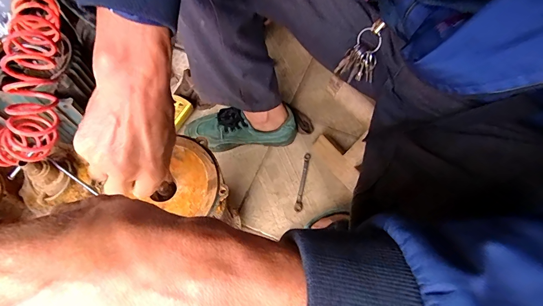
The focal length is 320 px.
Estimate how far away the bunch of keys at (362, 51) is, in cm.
46.5
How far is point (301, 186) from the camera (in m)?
0.720
